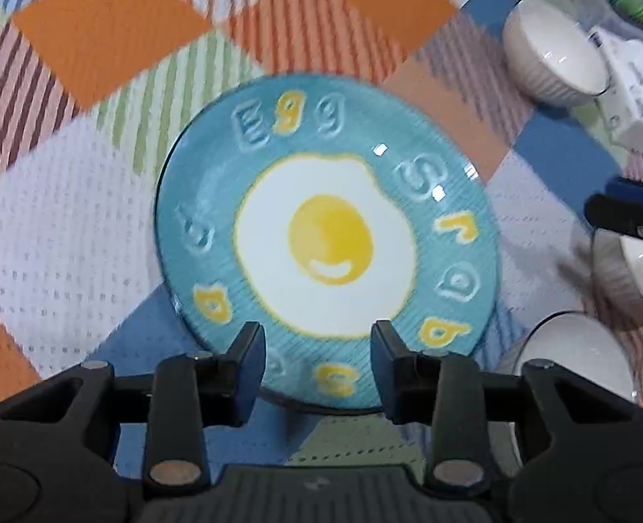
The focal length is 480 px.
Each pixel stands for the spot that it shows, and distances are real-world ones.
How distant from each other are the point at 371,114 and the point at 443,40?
0.588 feet

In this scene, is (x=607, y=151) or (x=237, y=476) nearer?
(x=237, y=476)

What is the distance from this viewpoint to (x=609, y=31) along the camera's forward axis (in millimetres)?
498

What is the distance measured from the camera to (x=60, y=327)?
235mm

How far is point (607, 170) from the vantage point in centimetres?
42.9

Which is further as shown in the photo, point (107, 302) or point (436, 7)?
point (436, 7)

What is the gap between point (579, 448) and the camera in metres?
0.062

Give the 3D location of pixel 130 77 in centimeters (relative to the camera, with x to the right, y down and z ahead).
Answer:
(-13.1, -12.4, 29.6)

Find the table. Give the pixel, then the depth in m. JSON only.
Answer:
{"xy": [62, 183], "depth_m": 0.259}

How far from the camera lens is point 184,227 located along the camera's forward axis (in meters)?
0.240

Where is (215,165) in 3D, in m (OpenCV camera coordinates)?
(-0.059, -0.053, 0.260)

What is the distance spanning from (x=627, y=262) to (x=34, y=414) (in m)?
0.364

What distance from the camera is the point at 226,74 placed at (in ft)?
1.054

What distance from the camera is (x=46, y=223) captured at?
0.249 meters

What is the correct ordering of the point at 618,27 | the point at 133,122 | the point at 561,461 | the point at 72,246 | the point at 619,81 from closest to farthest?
the point at 561,461
the point at 72,246
the point at 133,122
the point at 619,81
the point at 618,27

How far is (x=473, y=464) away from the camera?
64mm

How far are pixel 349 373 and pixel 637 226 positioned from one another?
0.166 metres

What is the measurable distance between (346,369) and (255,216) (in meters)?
0.097
